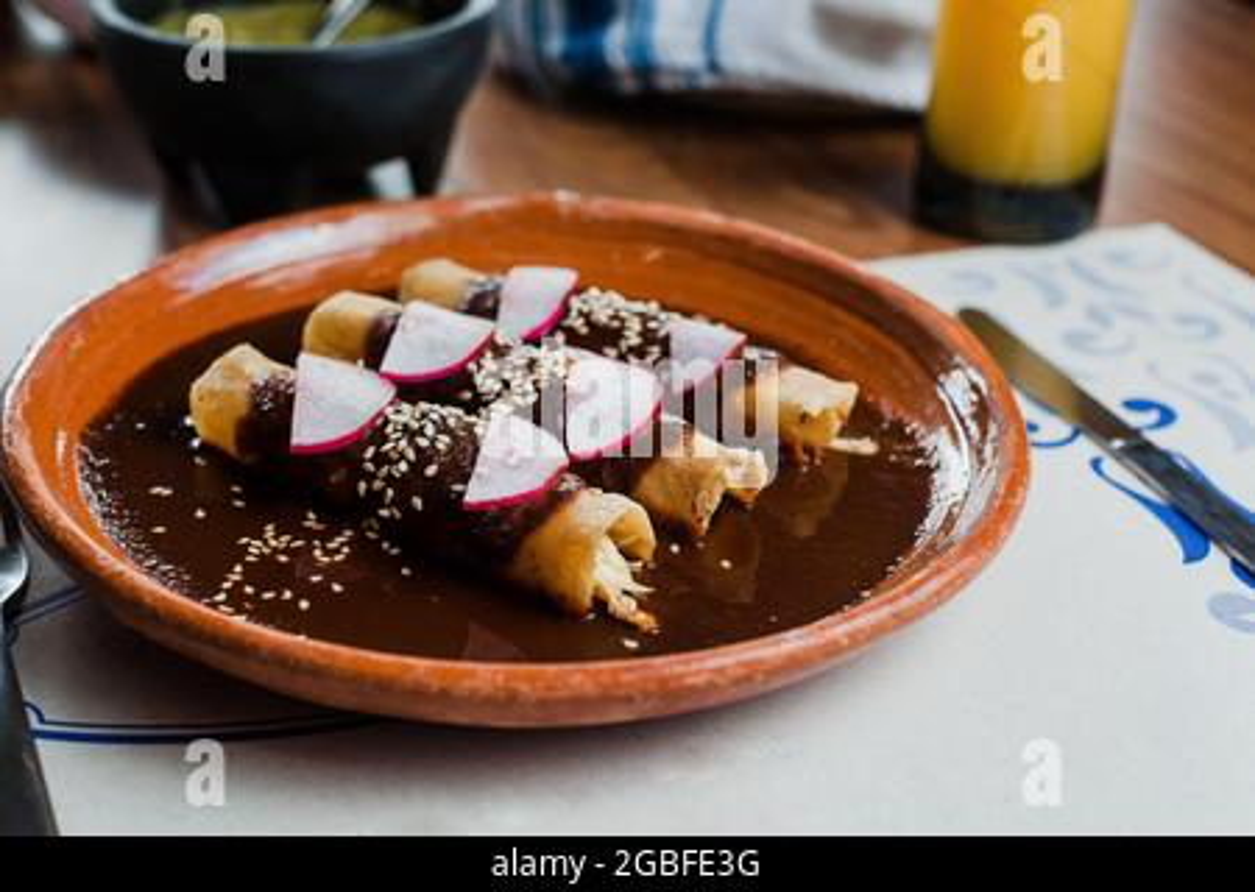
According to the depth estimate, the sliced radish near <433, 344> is 61.4 centimeters from the camera.
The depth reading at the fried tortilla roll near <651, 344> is 63.2 centimeters.
